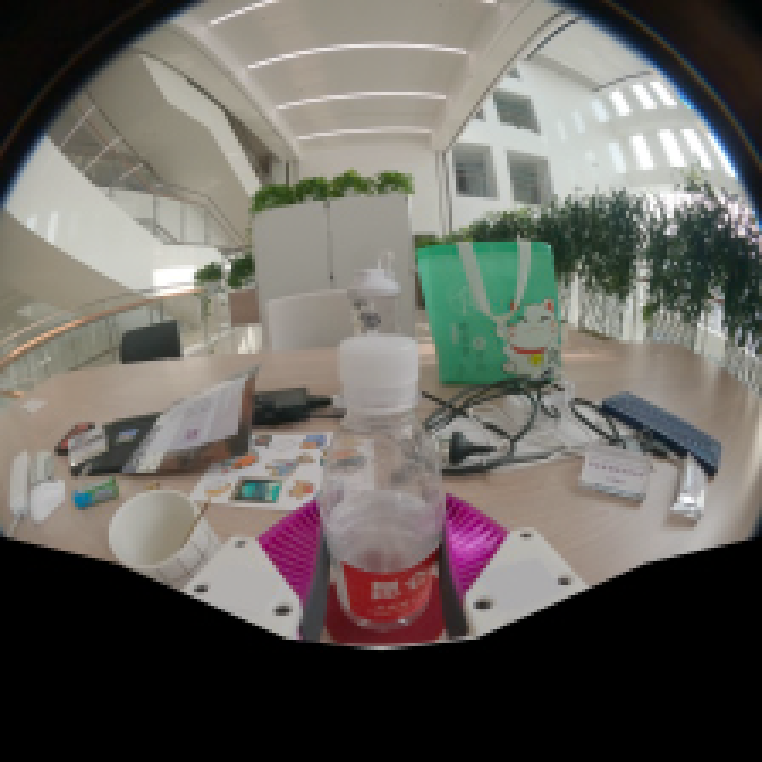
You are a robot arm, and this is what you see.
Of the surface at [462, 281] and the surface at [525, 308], the surface at [525, 308] is lower.
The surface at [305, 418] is zero centimetres above the table.
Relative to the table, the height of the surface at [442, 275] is nineteen centimetres.
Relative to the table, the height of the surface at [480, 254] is twenty-three centimetres.
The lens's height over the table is twenty centimetres.
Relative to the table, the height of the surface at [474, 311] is fourteen centimetres.
